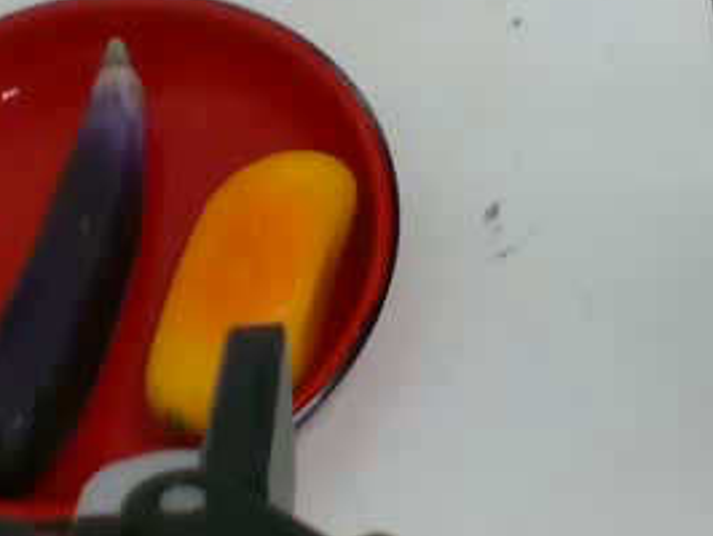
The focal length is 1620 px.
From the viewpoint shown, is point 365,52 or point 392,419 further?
point 365,52

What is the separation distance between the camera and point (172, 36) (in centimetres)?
69.3

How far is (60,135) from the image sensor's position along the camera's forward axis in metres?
0.69

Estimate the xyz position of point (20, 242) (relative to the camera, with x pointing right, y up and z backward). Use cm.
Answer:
(-13.8, 1.1, -66.9)

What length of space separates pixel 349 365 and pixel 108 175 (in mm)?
133

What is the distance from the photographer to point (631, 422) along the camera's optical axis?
0.61 metres

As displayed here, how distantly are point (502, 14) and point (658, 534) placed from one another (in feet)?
0.81

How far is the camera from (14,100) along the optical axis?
0.70 meters

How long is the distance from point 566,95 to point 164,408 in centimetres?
22.6

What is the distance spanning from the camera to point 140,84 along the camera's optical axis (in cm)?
69.9

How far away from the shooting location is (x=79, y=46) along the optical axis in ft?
2.29

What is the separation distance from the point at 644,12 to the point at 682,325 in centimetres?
15.6

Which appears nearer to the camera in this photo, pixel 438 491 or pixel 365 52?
pixel 438 491

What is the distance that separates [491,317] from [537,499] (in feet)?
0.25

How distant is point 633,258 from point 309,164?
134 millimetres

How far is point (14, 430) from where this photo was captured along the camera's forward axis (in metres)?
0.59

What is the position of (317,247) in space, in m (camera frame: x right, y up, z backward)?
(-0.015, 0.008, -0.615)

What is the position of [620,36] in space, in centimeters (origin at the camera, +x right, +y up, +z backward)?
(11.5, 10.1, -69.9)

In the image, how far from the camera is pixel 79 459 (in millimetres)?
615

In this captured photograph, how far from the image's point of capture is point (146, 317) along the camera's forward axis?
2.119 feet
